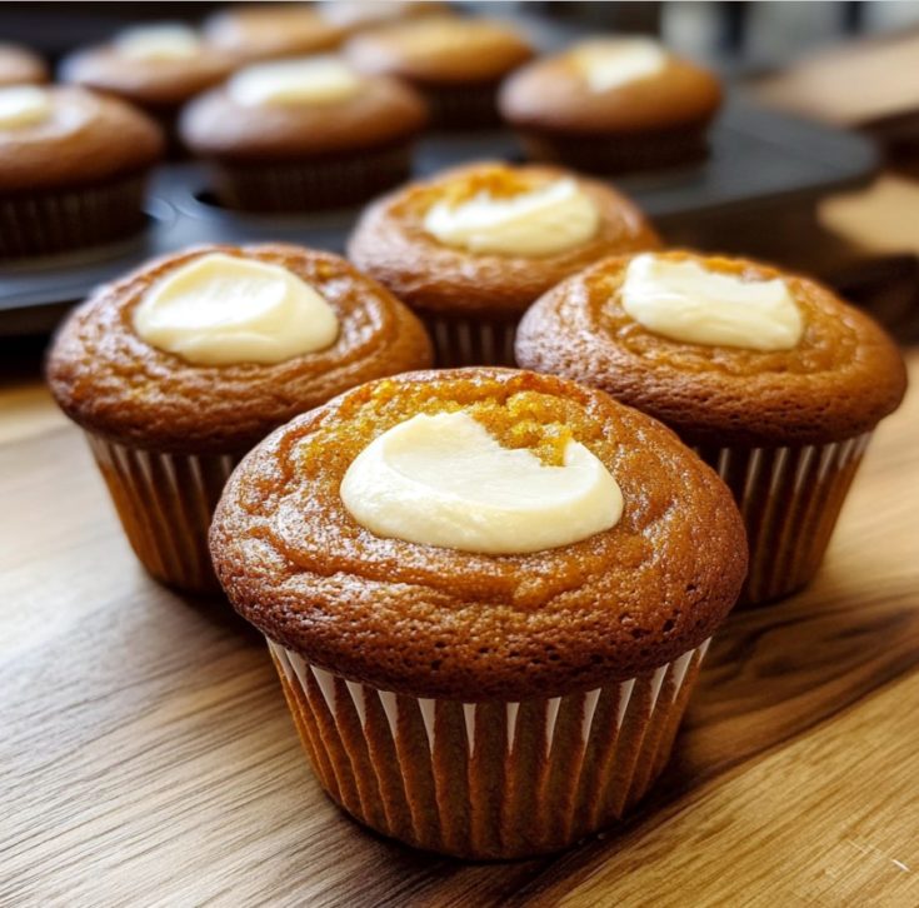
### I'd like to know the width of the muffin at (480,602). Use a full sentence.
The span of the muffin at (480,602) from edge to edge is 7.6 centimetres.

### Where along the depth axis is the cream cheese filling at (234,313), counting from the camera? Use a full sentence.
The cream cheese filling at (234,313) sits 31.1 centimetres from the camera.

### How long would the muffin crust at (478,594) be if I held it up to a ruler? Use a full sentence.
Physically, the muffin crust at (478,594) is about 7.8 centimetres in length.

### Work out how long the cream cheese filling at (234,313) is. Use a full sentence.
The span of the cream cheese filling at (234,313) along its longest direction is 3.7 centimetres.

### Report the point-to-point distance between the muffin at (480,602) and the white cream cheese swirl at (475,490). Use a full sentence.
Measured point to point, the muffin at (480,602) and the white cream cheese swirl at (475,490) are 1.9 centimetres apart.

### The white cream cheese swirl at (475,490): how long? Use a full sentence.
End to end, the white cream cheese swirl at (475,490) spans about 4.1 centimetres.

